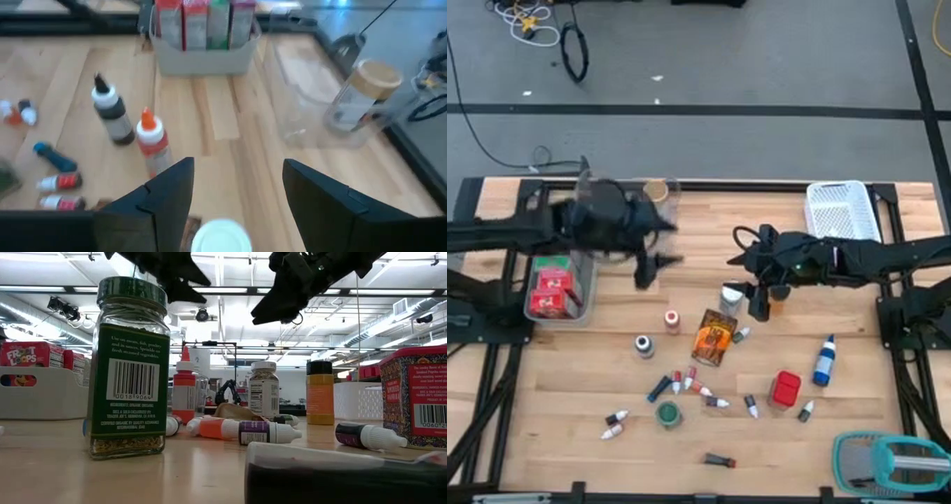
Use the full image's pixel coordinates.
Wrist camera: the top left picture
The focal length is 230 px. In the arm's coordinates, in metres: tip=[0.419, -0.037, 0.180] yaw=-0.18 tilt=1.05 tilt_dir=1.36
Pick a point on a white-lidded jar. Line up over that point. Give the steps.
White-lidded jar: at (221, 236)
Spot straight below the gripper: (228, 222)
Offset right in the picture ≈ -0.005 m
Offset up in the picture ≈ -0.010 m
Picture right, in the arm's axes = (cos(yaw), sin(yaw)) = (cos(-0.18), sin(-0.18)) = (0.984, -0.179)
Picture up, in the arm's axes = (-sin(yaw), cos(yaw)) = (0.179, 0.984)
Move = offset right * picture right + offset up * picture up = -0.005 * (0.984, -0.179) + (-0.010) * (0.179, 0.984) = (-0.007, -0.009) m
New position = tip + move = (0.419, -0.037) + (-0.007, -0.009) = (0.412, -0.046) m
Length of the move = sqrt((-0.007)^2 + (-0.009)^2) = 0.011 m
Already lined up (within 0.02 m)? 0.011 < 0.02, so yes
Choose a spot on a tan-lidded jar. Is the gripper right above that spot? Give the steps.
Tan-lidded jar: at (360, 94)
Spot straight below the gripper: (228, 222)
Offset right in the picture ≈ 0.184 m
Offset up in the picture ≈ 0.176 m
Picture right, in the arm's axes = (cos(yaw), sin(yaw)) = (cos(-0.18), sin(-0.18)) = (0.984, -0.179)
Picture up, in the arm's axes = (-sin(yaw), cos(yaw)) = (0.179, 0.984)
Move = offset right * picture right + offset up * picture up = 0.184 * (0.984, -0.179) + 0.176 * (0.179, 0.984) = (0.213, 0.140) m
New position = tip + move = (0.419, -0.037) + (0.213, 0.140) = (0.632, 0.103) m
Length of the move = sqrt(0.213^2 + 0.140^2) = 0.255 m
Lined up (within 0.02 m)? 0.255 >= 0.02, so no
